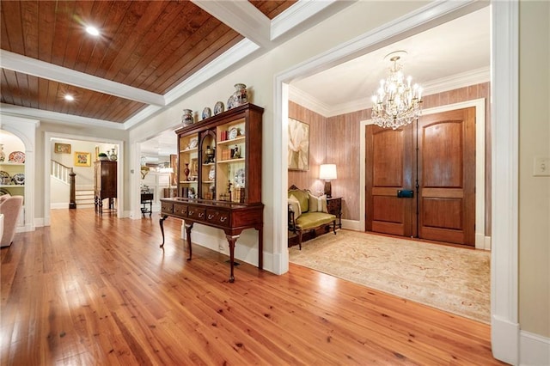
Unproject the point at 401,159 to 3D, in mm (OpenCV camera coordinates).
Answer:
(2563, -478, 4496)

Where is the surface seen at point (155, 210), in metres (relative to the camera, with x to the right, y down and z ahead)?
(-4.74, 1.07, 8.79)

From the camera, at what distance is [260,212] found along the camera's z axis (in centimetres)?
275

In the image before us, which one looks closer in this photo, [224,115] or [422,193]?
[224,115]

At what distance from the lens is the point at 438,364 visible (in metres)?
1.31

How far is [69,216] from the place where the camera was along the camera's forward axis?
694 cm

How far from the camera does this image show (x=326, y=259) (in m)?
3.11

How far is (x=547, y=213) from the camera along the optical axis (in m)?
1.27

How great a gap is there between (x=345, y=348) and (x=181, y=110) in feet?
14.8

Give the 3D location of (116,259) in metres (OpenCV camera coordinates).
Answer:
(-2.20, 1.05, 3.08)

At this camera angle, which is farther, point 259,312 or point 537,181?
point 259,312

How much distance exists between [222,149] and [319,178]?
2.65 m

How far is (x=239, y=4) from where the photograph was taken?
211 cm

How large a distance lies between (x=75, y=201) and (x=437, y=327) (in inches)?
465

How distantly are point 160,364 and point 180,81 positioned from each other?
3943 mm

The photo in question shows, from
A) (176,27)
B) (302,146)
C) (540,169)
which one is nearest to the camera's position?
(540,169)

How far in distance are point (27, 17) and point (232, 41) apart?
6.97ft

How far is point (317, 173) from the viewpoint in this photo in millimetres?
5195

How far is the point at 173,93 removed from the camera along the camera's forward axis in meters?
4.25

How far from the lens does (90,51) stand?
2.97 m

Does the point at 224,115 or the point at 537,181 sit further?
the point at 224,115

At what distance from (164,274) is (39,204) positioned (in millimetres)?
5327

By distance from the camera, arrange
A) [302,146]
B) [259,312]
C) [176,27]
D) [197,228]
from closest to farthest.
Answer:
[259,312] < [176,27] < [197,228] < [302,146]
